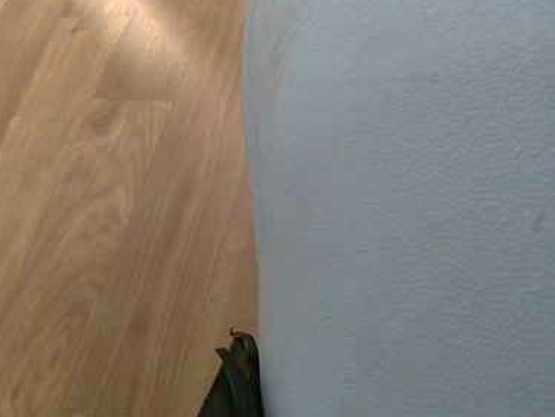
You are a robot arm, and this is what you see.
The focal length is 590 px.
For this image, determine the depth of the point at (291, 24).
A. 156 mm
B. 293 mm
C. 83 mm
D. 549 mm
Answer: C
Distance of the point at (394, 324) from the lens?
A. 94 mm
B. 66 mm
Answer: B
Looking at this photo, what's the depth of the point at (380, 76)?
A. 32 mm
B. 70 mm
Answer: B
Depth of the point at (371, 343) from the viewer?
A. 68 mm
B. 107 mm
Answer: A
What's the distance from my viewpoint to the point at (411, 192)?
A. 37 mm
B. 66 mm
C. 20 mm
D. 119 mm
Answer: B
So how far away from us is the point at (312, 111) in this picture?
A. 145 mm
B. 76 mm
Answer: B
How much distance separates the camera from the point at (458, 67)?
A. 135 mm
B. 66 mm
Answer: B
